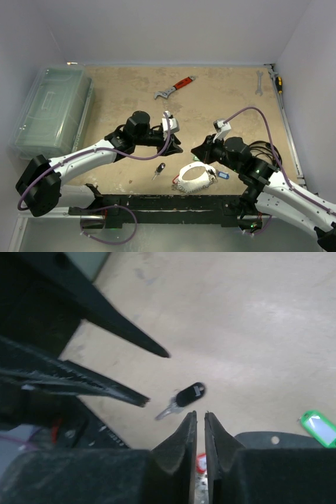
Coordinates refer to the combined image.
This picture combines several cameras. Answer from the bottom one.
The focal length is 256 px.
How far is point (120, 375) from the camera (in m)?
0.431
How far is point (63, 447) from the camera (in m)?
0.439
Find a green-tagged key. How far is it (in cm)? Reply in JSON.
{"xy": [321, 429], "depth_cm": 25.1}
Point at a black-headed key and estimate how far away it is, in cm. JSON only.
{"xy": [188, 396], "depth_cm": 34.3}
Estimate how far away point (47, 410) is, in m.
0.450
